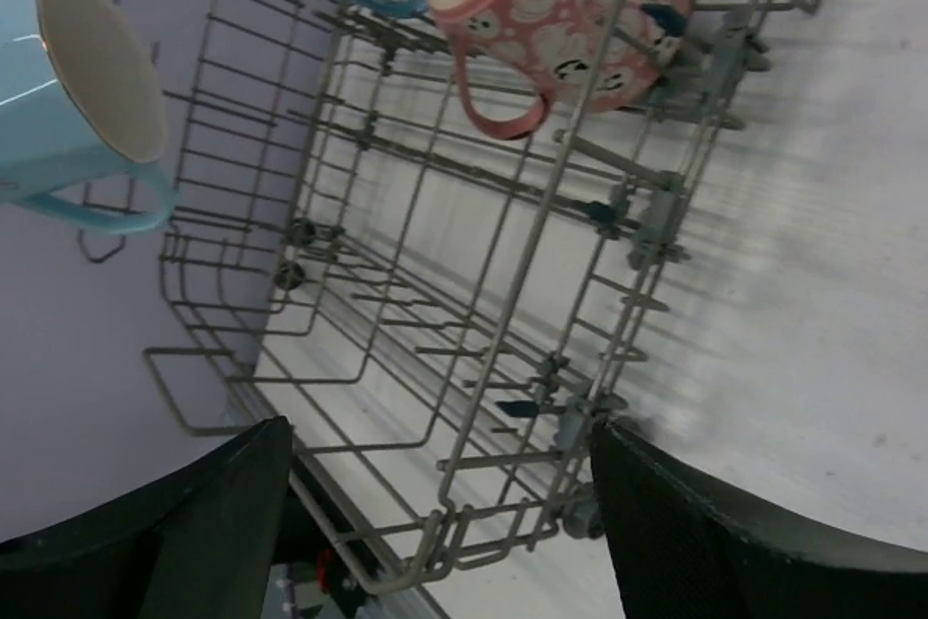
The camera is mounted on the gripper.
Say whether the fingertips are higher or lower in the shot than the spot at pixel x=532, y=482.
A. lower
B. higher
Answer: B. higher
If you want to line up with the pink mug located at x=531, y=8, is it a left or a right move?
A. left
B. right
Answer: B. right
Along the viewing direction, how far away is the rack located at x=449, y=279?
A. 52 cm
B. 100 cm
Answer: A. 52 cm
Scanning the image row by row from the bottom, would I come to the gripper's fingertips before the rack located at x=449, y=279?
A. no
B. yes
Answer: B. yes
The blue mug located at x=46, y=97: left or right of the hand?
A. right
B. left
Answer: B. left
